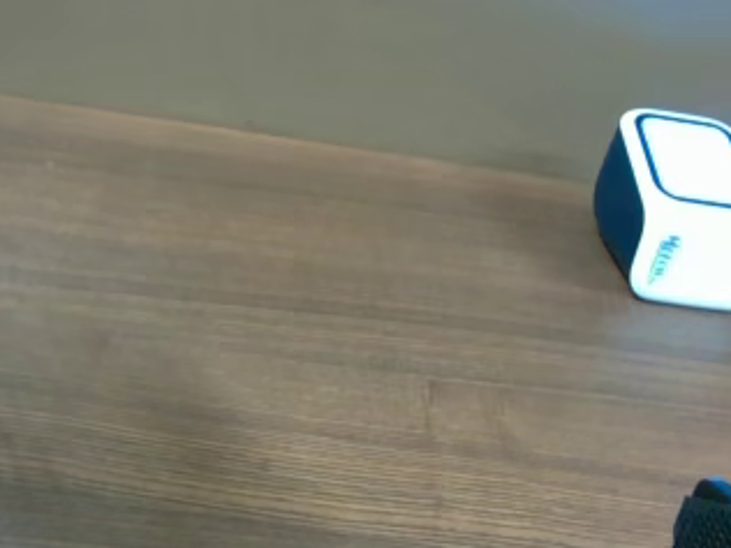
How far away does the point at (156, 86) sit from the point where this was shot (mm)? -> Estimated at 594 mm.
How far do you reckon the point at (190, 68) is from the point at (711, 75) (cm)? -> About 40.3 cm apart.
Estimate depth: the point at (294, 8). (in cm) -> Depth: 56.3 cm.
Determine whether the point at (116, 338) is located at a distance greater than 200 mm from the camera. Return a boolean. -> True
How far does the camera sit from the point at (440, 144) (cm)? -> Looks like 62.5 cm.
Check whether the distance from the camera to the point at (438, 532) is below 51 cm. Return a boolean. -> True
